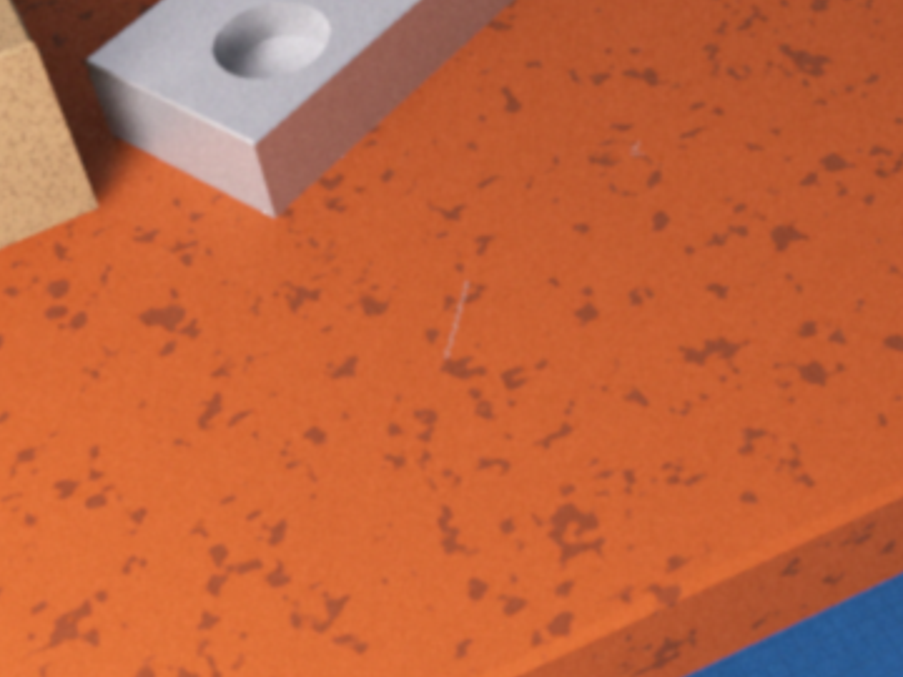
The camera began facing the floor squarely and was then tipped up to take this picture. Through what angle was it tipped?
41°
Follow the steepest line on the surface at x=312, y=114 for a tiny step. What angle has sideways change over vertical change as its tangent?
1°
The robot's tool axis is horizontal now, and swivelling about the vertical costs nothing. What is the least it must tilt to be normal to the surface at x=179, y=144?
0°
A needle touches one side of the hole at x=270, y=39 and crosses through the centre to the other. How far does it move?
27 mm
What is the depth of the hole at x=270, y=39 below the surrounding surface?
10 mm
